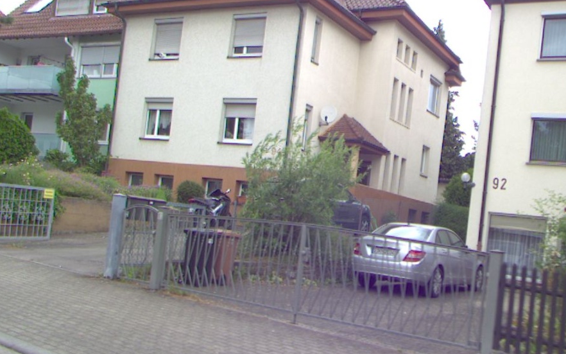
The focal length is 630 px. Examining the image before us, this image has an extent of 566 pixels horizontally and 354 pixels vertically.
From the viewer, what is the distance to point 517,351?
6.46 m

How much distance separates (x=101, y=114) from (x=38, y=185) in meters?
10.1

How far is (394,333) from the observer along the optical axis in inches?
287

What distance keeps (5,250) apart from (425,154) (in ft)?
61.5

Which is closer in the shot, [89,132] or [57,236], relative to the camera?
[57,236]

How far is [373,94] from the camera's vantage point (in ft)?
78.1

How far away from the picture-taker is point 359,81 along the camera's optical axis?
24.2 m

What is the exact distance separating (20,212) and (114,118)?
39.3ft

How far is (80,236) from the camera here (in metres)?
16.1

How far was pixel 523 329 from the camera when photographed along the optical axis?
6428 mm

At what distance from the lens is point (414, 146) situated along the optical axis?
84.7ft

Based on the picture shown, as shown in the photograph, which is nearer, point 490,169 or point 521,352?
point 521,352

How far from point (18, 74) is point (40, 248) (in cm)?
1849

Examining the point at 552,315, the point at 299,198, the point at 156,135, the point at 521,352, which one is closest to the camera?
the point at 521,352

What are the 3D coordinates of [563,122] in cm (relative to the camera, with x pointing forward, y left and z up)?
(1645, -756, 144)

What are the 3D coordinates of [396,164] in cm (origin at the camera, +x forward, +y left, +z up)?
(2468, -449, 47)

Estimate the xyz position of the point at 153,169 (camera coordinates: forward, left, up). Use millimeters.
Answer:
(24162, 4716, 220)

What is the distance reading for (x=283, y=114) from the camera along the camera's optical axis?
836 inches

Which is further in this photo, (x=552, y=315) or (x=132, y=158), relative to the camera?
(x=132, y=158)

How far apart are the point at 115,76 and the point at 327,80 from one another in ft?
33.2

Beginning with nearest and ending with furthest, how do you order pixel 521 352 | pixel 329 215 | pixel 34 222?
pixel 521 352 → pixel 329 215 → pixel 34 222

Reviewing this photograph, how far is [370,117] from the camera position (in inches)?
935

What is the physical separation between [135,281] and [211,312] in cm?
211
